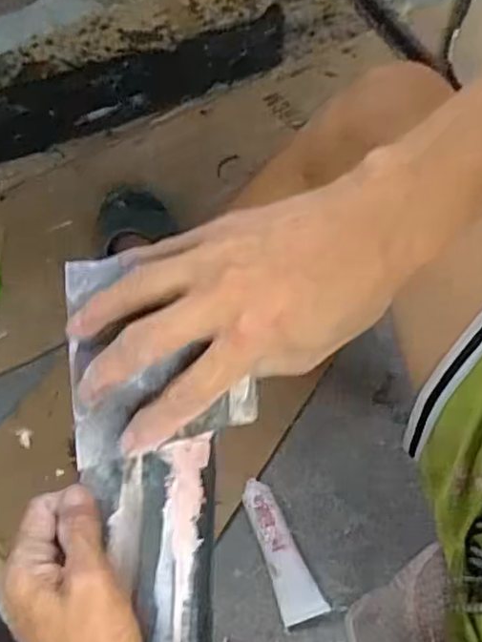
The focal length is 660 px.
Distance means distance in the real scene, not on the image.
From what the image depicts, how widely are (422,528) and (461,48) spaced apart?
2.914 ft

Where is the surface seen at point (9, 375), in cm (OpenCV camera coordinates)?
(-31.6, 7.8, 87.0)

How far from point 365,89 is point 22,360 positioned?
558 mm

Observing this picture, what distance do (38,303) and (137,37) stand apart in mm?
621

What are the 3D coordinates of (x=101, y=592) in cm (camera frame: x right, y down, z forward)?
(-6.7, 13.0, 29.3)

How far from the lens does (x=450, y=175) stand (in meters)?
0.312

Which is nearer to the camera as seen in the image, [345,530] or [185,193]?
[345,530]

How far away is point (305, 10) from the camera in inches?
52.94

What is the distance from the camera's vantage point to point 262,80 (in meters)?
1.226

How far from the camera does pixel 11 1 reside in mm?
1355

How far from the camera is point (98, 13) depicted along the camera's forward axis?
135.2 cm

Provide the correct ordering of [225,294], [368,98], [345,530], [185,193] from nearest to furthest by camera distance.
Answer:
[225,294]
[368,98]
[345,530]
[185,193]

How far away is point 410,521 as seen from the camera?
31.20 inches

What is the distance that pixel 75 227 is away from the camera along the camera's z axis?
1038mm

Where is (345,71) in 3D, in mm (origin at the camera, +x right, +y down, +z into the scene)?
(169, -411, 1251)

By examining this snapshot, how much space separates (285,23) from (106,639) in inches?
48.69

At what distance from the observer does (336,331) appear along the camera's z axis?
0.302 m

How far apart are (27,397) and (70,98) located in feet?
1.854

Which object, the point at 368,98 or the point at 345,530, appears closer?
the point at 368,98

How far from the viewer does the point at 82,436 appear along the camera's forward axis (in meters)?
0.331

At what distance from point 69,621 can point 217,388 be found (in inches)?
5.20

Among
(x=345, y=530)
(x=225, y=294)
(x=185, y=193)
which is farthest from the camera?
(x=185, y=193)

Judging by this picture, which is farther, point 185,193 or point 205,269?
point 185,193
